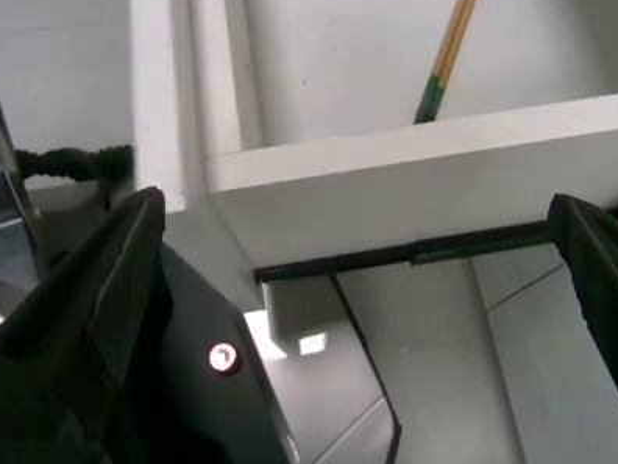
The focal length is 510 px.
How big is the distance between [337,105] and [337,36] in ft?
0.216

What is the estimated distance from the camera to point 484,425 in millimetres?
624

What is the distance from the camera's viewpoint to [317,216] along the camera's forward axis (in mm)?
258

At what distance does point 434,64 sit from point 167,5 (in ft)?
0.811

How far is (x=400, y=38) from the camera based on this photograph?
1.349ft

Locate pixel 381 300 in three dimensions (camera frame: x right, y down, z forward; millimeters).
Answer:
(98, 92, 683)

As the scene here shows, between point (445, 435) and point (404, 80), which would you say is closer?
point (404, 80)

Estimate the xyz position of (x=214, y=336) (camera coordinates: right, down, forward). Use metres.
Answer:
(-0.089, 0.099, 0.490)

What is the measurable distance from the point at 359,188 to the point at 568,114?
8.9 centimetres

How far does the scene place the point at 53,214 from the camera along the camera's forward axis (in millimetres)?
553

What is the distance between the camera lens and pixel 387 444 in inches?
17.64

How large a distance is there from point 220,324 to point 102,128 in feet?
1.650

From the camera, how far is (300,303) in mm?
491

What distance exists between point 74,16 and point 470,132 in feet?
3.081

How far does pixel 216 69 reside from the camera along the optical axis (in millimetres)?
231

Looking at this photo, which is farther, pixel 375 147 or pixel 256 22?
pixel 256 22

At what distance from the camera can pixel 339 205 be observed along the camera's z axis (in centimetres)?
24.4

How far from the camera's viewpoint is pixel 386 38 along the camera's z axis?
412 millimetres

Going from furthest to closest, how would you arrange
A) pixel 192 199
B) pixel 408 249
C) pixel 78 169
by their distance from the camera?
1. pixel 78 169
2. pixel 408 249
3. pixel 192 199

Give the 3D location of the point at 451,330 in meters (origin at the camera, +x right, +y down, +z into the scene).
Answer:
(0.188, 0.129, 0.664)

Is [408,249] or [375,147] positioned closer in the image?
[375,147]

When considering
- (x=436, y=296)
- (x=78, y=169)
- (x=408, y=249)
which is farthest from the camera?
(x=436, y=296)

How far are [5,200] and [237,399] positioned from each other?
262 millimetres
